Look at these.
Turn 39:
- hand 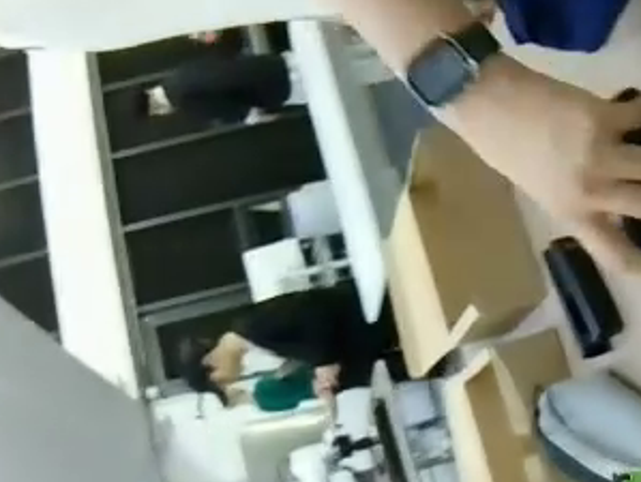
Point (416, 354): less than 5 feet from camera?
yep
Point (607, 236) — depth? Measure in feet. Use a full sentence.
Seen from the camera, point (607, 236) lies at a depth of 1.5 feet.
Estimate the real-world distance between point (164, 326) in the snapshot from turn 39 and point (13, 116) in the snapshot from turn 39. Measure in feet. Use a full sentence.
As the crow flies, point (164, 326) in the snapshot from turn 39 to point (13, 116) in the snapshot from turn 39 is 7.8 feet.
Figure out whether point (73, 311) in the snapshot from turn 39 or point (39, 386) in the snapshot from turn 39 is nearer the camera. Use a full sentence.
Of the two, point (39, 386) in the snapshot from turn 39 and point (73, 311) in the snapshot from turn 39, the one nearest the camera is point (39, 386) in the snapshot from turn 39.
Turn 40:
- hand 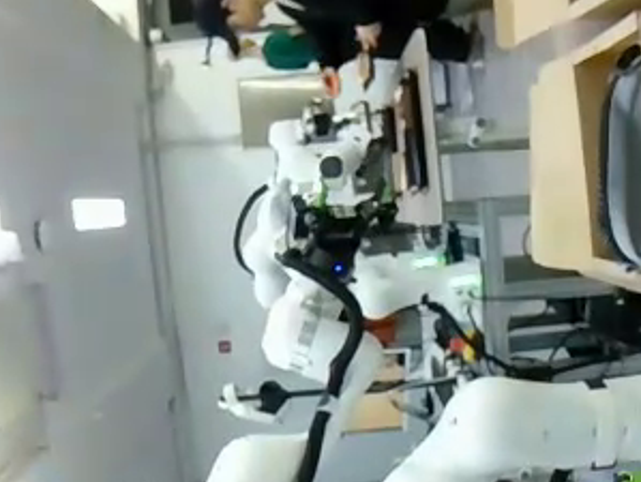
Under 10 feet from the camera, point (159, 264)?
nope
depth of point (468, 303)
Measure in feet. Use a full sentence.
Looking through the camera, point (468, 303) is about 7.9 feet away.
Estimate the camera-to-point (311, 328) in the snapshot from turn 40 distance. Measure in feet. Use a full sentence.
The z-distance from the camera to point (311, 328) in the snapshot from turn 40 is 3.7 feet.
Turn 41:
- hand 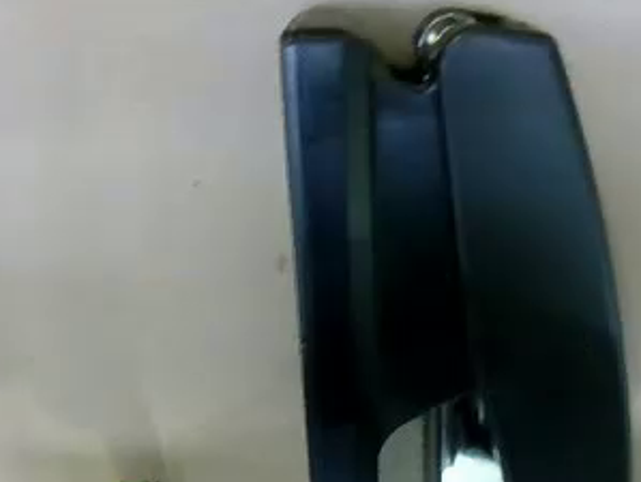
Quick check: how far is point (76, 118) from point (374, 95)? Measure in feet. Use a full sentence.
The distance separating point (76, 118) and point (374, 95) is roughly 0.2 feet.
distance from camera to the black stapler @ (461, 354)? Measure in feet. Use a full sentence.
The z-distance from the camera to the black stapler @ (461, 354) is 0.3 feet.
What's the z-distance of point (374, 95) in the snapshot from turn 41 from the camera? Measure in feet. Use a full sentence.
Point (374, 95) in the snapshot from turn 41 lies at roughly 0.3 feet from the camera.
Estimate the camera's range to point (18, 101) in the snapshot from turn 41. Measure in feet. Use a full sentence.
The distance between the lens and point (18, 101) in the snapshot from turn 41 is 0.4 feet.
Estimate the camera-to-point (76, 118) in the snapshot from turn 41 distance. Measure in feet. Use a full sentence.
Looking through the camera, point (76, 118) in the snapshot from turn 41 is about 0.4 feet away.
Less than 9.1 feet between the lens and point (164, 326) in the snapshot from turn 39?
nope
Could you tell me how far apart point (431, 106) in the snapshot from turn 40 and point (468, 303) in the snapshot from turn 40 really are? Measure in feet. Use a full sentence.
A straight line from point (431, 106) in the snapshot from turn 40 to point (468, 303) in the snapshot from turn 40 would be 2.0 feet long.
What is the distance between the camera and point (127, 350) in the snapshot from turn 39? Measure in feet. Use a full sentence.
The distance from the camera to point (127, 350) in the snapshot from turn 39 is 20.2 feet.
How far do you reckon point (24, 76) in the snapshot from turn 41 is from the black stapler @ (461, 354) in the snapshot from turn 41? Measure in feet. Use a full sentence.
The distance from point (24, 76) in the snapshot from turn 41 to the black stapler @ (461, 354) in the snapshot from turn 41 is 0.3 feet.
